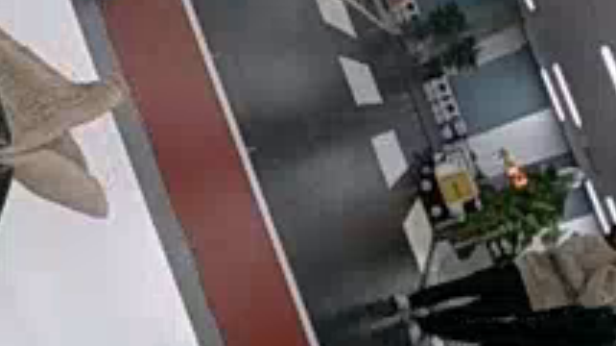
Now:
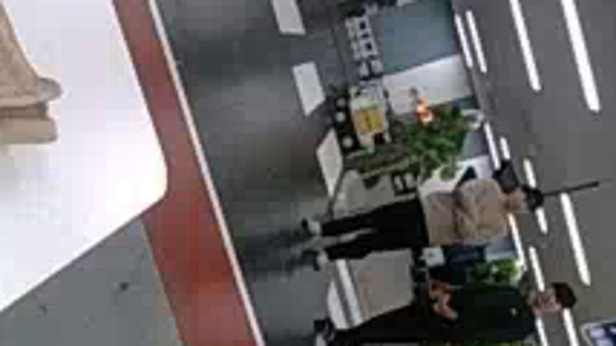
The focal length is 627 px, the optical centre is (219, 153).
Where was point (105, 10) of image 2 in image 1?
[120, 172]
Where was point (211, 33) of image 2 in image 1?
[284, 113]
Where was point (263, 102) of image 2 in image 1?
[342, 178]
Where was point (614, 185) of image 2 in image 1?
out of view
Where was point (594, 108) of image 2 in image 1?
out of view
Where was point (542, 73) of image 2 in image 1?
out of view
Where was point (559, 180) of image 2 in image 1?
out of view
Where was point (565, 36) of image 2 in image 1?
out of view
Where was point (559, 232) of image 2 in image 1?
out of view
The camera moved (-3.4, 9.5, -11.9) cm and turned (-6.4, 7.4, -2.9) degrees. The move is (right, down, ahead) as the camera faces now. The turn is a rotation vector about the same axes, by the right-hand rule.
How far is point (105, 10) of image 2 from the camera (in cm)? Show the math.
Match in image 1: (120, 172)
Lens distortion: small
With the camera's turn undone = (120, 172) rotated by (6.4, -7.4, 2.9) degrees = (35, 94)
Parallax in y = 94 - 10 = 84 px
Pixels from centre = 94 - 153 = -59 px
Depth = (focal length * move down - pixels from centre * move ahead) / parallax = (627 * 9.5 - (-59) * (-11.9)) / 84 = (5956.5 - 702.1) / 84 = 5254.4 / 84 = 62.6 cm
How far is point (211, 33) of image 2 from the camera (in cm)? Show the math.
Match in image 1: (284, 113)
Lens distortion: small
With the camera's turn undone = (284, 113) rotated by (6.4, -7.4, 2.9) degrees = (207, 44)
Parallax in y = 44 - 33 = 11 px
Pixels from centre = 44 - 153 = -109 px
Depth = (focal length * move down - pixels from centre * move ahead) / parallax = (627 * 9.5 - (-109) * (-11.9)) / 11 = (5956.5 - 1297.1) / 11 = 4659.4 / 11 = 423.6 cm
